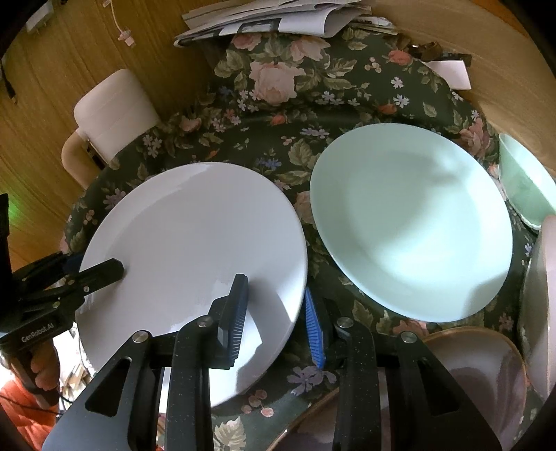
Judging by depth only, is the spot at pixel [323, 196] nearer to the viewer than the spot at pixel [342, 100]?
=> Yes.
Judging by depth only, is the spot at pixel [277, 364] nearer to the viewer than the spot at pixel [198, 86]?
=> Yes.
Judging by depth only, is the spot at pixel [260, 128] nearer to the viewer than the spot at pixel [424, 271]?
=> No.
